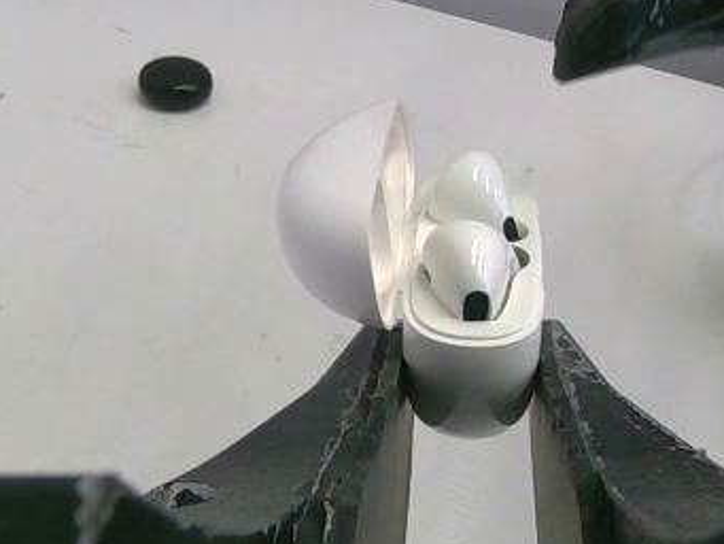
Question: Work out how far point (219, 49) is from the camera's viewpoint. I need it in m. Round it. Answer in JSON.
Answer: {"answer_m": 0.65}

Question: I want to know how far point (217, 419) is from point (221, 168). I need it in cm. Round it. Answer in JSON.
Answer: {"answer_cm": 19}

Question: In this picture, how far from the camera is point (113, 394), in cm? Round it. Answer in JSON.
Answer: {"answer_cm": 41}

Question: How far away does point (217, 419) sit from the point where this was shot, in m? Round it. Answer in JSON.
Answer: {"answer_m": 0.41}

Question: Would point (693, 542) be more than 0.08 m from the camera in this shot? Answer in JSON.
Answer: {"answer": false}

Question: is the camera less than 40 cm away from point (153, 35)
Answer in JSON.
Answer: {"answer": false}

